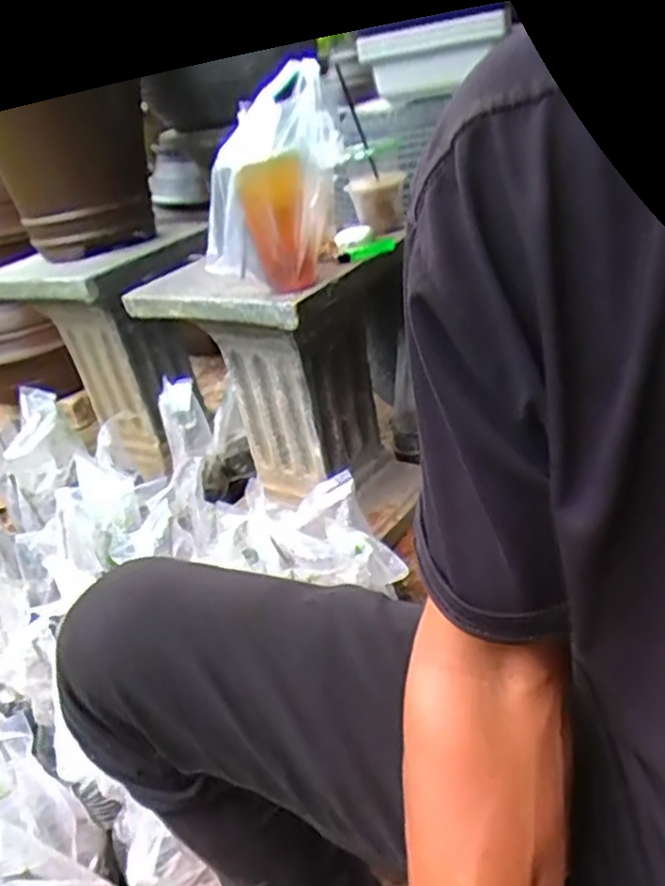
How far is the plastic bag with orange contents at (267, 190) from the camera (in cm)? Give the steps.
Opposite edges: (314, 58), (272, 290)
True size ≈ 26.9 cm
Apparent size = √((314 − 272)² + (290 − 58)²) = 236 px
Focal length ≈ 700 px
Depth = focal length × true size ÷ apparent size = 700 × 26.9 ÷ 236 = 79.8 cm
